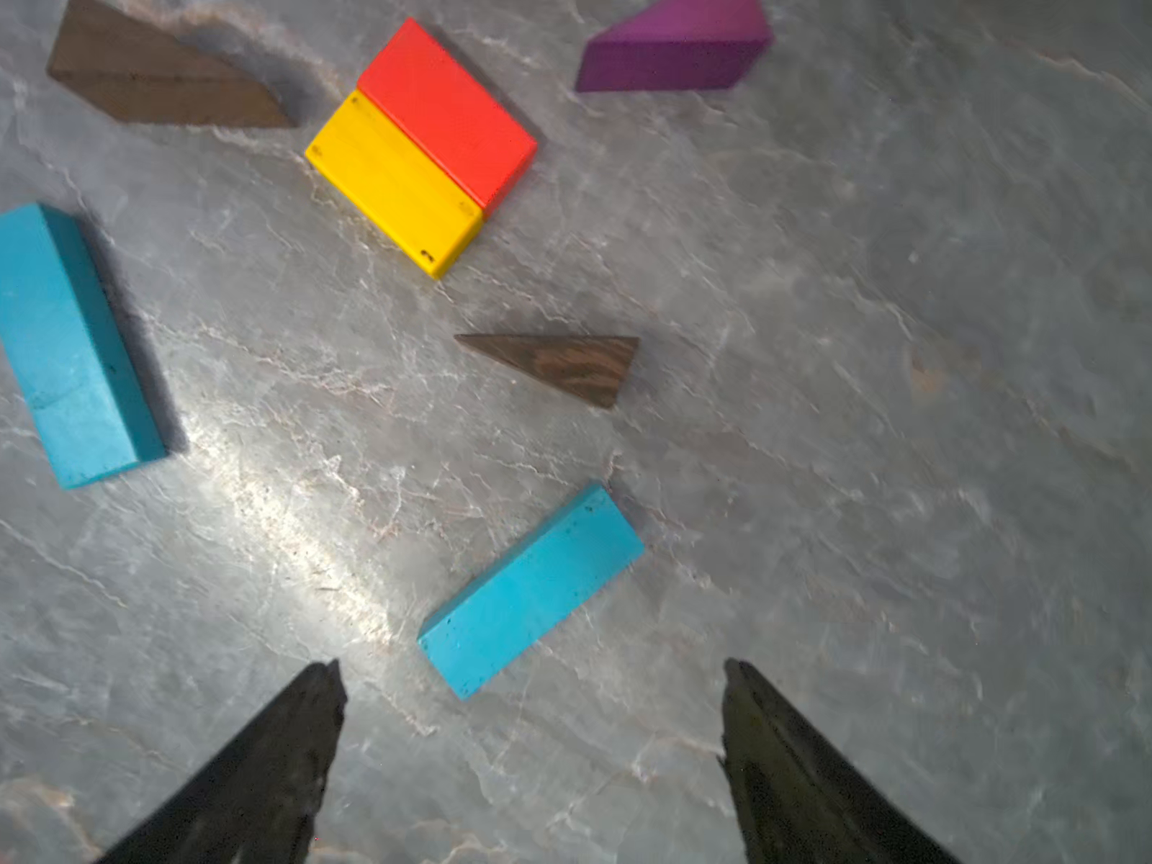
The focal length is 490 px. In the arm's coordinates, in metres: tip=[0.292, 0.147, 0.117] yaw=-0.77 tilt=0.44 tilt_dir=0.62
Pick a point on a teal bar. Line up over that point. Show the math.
Teal bar: pixel (555, 568)
Going straight down, the gripper lands at: (501, 553)
Error right in the image ≈ 0.020 m
Error up in the image ≈ -0.004 m
Image right, in the arm's axes = (cos(yaw), sin(yaw)) = (cos(-0.77), sin(-0.77)) = (0.718, -0.696)
Image up, in the arm's axes = (-sin(yaw), cos(yaw)) = (0.696, 0.718)
Move = error right × image right + error up × image up = 0.020 × (0.718, -0.696) + (-0.004) × (0.696, 0.718) = (0.012, -0.017) m
New position = tip + move = (0.292, 0.147) + (0.012, -0.017) = (0.304, 0.130) m
Distance to move = √(0.012² + (-0.017)²) = 0.021 m
Lined up before moving (within 0.02 m)? 0.021 ≥ 0.02, so no
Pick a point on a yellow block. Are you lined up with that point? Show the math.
Yellow block: pixel (363, 154)
Going straight down, the gripper lands at: (501, 553)
Error right in the image ≈ -0.051 m
Error up in the image ≈ 0.137 m
Image right, in the arm's axes = (cos(yaw), sin(yaw)) = (cos(-0.77), sin(-0.77)) = (0.718, -0.696)
Image up, in the arm's axes = (-sin(yaw), cos(yaw)) = (0.696, 0.718)
Move = error right × image right + error up × image up = -0.051 × (0.718, -0.696) + 0.137 × (0.696, 0.718) = (0.059, 0.134) m
New position = tip + move = (0.292, 0.147) + (0.059, 0.134) = (0.351, 0.281) m
Distance to move = √(0.059² + 0.134²) = 0.146 m
Lined up (within 0.02 m)? 0.146 ≥ 0.02, so no
